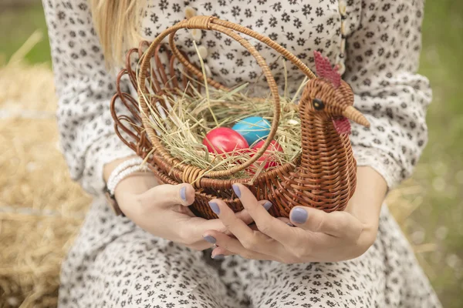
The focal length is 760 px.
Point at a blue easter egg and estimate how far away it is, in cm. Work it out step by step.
Pixel: (253, 128)
Opposite edges: (231, 128), (269, 129)
Size in pixels = sqrt((269 - 231)^2 + (129 - 128)^2) = 38 px
True size ≈ 4.4 cm
Distance from the camera = focal length * true size / size in pixels = 760 * 4.4 / 38 = 88.0 cm
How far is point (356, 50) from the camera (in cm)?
93.7
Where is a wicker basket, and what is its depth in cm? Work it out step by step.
Pixel: (272, 185)
Opposite edges: (117, 83), (353, 171)
Size in pixels = sqrt((353 - 117)^2 + (171 - 83)^2) = 252 px
True size ≈ 24.8 cm
Distance from the camera = focal length * true size / size in pixels = 760 * 24.8 / 252 = 74.8 cm
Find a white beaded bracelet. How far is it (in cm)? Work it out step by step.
Pixel: (124, 172)
Opposite edges: (106, 186), (142, 159)
Size in pixels = sqrt((142 - 106)^2 + (186 - 159)^2) = 45 px
True size ≈ 5.3 cm
Distance from the camera = focal length * true size / size in pixels = 760 * 5.3 / 45 = 89.5 cm
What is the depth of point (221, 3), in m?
0.886
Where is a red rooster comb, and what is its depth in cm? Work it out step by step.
Pixel: (326, 70)
Opposite edges: (313, 51), (339, 85)
Size in pixels = sqrt((339 - 313)^2 + (85 - 51)^2) = 43 px
True size ≈ 3.9 cm
Distance from the camera = focal length * true size / size in pixels = 760 * 3.9 / 43 = 68.9 cm
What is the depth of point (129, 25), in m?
0.899
